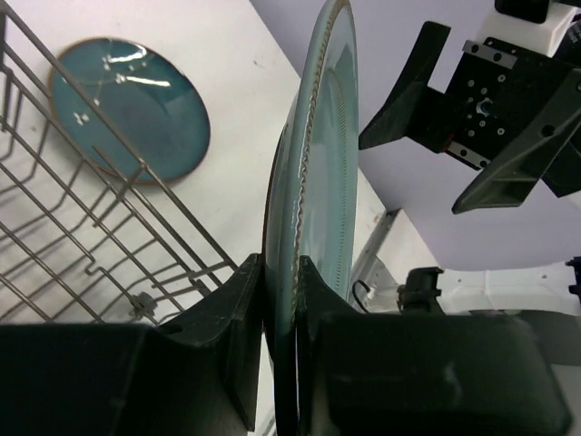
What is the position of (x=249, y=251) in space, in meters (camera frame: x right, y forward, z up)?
(-0.071, 0.574, -0.046)

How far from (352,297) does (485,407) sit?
0.691 m

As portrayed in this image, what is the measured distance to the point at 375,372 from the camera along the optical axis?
3.1 centimetres

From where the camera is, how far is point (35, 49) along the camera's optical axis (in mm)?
435

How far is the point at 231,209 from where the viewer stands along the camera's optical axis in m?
0.572

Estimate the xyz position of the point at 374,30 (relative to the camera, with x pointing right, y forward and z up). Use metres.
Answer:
(0.165, 0.714, 0.389)

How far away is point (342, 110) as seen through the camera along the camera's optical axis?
226 millimetres

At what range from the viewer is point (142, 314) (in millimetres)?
414

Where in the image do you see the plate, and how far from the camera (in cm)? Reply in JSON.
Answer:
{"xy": [326, 172], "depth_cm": 23.2}

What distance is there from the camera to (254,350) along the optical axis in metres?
0.105

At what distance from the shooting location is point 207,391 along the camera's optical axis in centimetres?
5.8

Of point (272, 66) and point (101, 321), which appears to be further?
point (272, 66)

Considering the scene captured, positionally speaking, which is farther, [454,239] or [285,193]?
[454,239]

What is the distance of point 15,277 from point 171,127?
0.276 metres

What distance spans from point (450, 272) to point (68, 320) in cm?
57.3

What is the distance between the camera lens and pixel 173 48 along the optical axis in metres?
0.580

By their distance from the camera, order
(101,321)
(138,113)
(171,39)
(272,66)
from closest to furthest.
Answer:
(101,321)
(138,113)
(171,39)
(272,66)

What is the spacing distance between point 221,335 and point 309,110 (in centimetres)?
7.3
